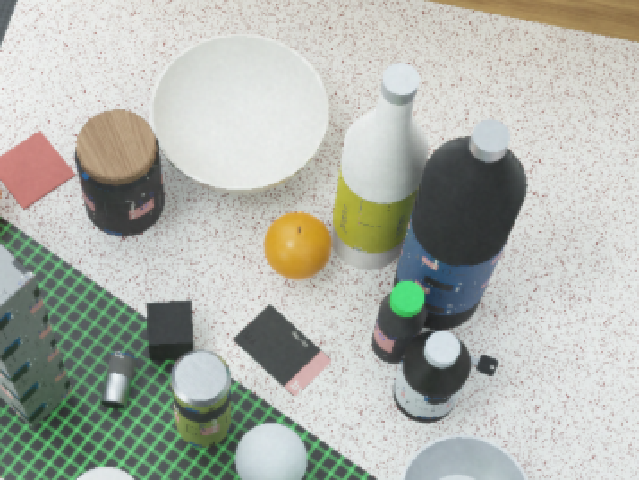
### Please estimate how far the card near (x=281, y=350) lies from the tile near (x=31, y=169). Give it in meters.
About 0.33 m.

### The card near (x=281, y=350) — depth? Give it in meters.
About 1.35 m.

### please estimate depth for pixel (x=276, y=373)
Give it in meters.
About 1.34 m.

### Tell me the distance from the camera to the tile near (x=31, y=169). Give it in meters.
About 1.42 m.

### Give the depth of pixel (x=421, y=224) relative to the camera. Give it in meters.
About 1.21 m.

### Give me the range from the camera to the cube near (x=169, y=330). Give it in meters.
About 1.31 m.

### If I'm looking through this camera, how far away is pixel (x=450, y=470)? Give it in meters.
About 1.31 m.

